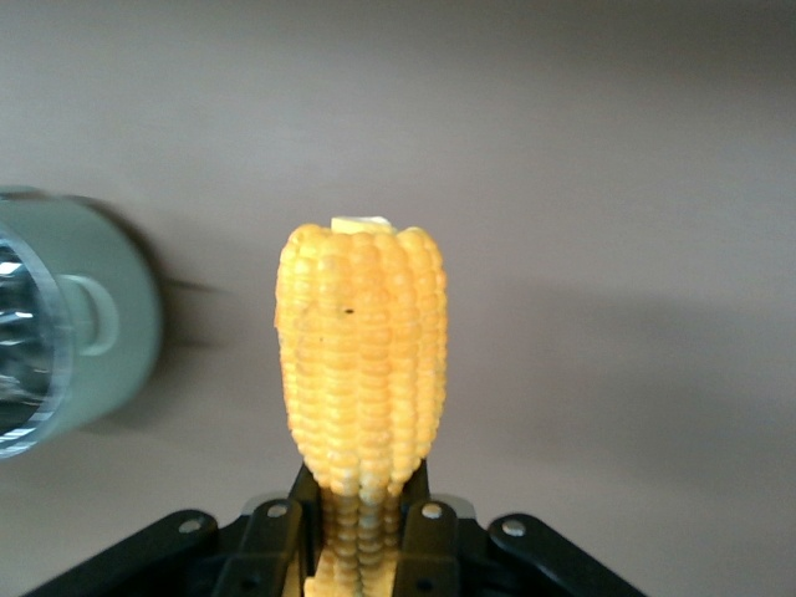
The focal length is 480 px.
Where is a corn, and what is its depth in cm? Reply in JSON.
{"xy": [361, 320], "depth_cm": 11.4}
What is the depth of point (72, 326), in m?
0.419
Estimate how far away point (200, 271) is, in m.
0.512
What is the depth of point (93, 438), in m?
0.577
